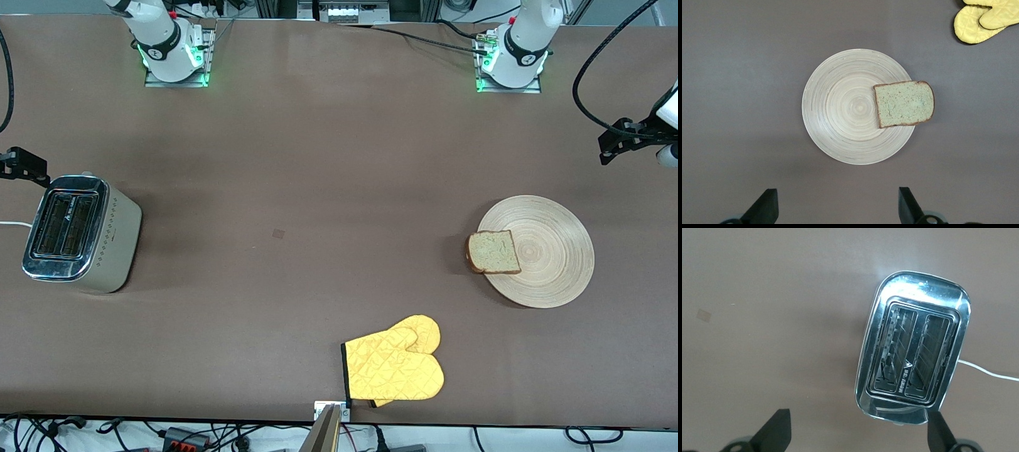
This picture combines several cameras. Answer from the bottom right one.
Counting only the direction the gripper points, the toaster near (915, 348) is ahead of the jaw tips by 20.9 centimeters.
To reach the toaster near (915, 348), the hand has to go right.
